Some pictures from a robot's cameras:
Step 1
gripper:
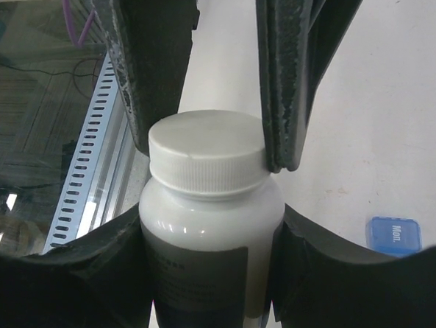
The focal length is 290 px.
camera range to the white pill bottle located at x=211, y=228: 8 centimeters
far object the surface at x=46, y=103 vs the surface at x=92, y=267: The surface at x=46, y=103
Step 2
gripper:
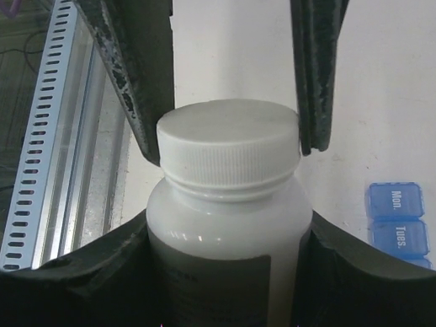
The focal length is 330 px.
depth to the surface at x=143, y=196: 32 centimeters
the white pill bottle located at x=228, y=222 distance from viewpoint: 8 centimeters
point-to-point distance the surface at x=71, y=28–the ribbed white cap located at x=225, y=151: 41 centimeters
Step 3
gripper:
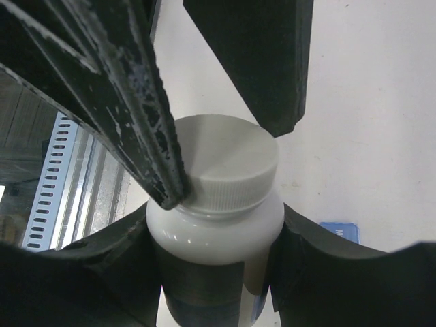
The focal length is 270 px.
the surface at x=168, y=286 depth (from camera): 10 centimeters
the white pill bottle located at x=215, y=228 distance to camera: 8 centimeters
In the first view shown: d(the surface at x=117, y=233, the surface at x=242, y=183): 4 centimeters
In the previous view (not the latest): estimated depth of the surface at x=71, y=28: 40 centimeters
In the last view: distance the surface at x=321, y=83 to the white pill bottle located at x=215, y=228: 31 centimeters
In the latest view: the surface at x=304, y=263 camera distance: 7 centimeters
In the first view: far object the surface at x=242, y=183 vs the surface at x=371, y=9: The surface at x=371, y=9
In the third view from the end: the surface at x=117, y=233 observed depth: 9 centimeters
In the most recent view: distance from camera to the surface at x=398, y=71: 33 centimeters
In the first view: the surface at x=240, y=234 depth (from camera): 8 centimeters
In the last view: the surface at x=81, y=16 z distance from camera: 5 centimeters
